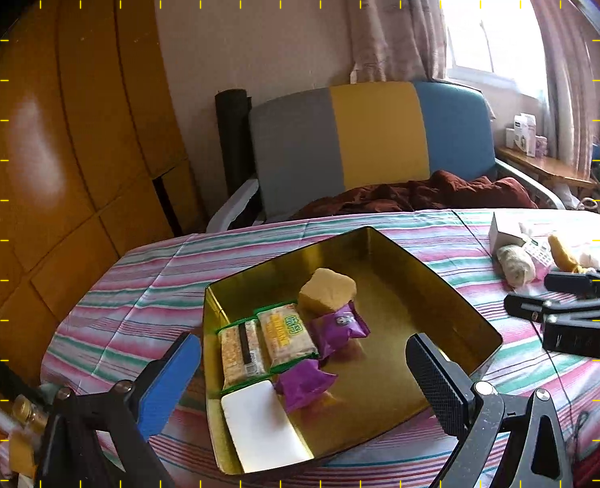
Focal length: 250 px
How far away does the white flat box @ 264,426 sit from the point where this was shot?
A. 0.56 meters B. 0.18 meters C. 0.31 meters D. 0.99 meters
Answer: B.
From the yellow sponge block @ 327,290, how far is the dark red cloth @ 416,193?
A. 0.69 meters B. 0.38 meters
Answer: A.
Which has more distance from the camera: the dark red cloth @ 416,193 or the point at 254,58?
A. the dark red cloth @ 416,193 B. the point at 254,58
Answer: B.
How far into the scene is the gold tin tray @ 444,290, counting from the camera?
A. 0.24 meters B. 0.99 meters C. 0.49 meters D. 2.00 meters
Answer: A.
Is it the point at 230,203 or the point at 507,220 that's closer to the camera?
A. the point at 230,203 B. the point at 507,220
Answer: B.
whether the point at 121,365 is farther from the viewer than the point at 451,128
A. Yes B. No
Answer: B.
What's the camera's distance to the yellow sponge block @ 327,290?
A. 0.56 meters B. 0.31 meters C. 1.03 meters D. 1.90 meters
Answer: B.
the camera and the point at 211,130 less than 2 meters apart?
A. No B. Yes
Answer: B.
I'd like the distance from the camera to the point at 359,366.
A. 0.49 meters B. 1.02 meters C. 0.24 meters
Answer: C.
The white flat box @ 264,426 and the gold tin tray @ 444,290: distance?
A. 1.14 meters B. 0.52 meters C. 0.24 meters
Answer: C.
